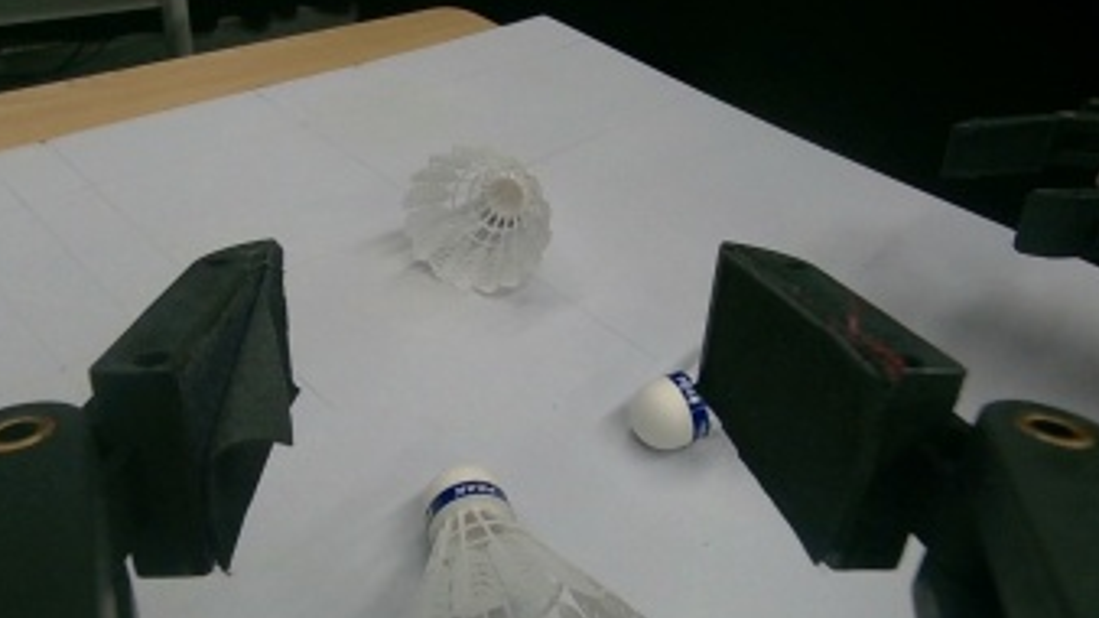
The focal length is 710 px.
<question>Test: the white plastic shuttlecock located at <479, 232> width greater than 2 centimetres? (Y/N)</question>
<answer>Y</answer>
